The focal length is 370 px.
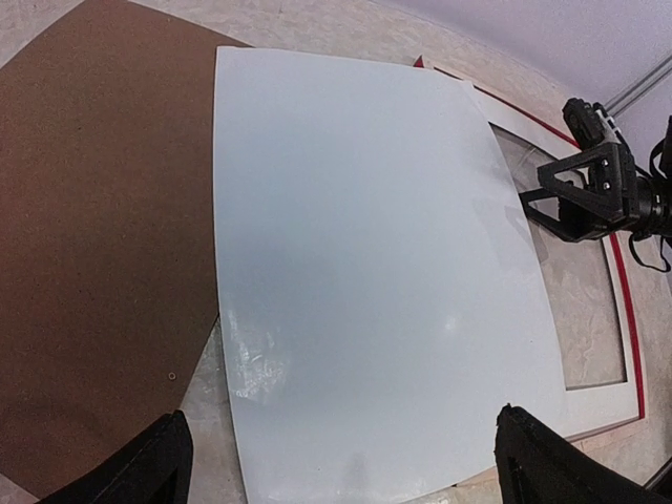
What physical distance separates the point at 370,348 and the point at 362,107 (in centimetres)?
22.5

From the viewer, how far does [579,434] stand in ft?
0.922

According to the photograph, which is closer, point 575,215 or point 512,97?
point 575,215

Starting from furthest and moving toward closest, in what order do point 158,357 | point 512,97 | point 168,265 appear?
point 512,97 > point 168,265 > point 158,357

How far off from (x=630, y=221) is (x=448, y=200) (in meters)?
0.175

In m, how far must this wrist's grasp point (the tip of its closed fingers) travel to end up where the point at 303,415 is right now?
0.136

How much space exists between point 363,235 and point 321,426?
143 mm

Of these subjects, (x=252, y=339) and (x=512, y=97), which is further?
(x=512, y=97)

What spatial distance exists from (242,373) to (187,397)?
37 millimetres

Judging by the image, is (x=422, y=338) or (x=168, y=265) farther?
(x=422, y=338)

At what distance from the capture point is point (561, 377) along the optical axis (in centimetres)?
30.0

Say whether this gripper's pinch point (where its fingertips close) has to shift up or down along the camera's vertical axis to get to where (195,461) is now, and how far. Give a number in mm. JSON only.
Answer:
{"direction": "down", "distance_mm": 72}

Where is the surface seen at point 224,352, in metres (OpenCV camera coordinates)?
(-0.069, 0.061, 0.216)

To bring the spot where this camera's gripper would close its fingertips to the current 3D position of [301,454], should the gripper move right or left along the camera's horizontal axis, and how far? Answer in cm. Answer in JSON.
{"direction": "left", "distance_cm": 2.3}

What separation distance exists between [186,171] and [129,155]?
46 mm

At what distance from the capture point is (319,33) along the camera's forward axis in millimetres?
371

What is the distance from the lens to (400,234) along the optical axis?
298 millimetres

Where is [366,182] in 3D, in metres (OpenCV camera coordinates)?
(0.025, -0.059, 0.307)

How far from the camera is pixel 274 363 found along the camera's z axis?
0.224 m

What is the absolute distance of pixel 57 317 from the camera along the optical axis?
0.591 ft

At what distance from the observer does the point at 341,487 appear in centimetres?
20.6

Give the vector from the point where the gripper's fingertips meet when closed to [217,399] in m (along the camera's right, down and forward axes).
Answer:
(-0.073, 0.038, 0.109)

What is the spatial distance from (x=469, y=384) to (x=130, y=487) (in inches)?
10.10

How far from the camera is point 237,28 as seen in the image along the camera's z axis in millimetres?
330

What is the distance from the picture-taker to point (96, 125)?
234 millimetres

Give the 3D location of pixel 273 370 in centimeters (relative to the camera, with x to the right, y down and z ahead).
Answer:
(-4.0, 7.3, 22.3)

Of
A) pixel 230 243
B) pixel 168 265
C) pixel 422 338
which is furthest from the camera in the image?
pixel 422 338
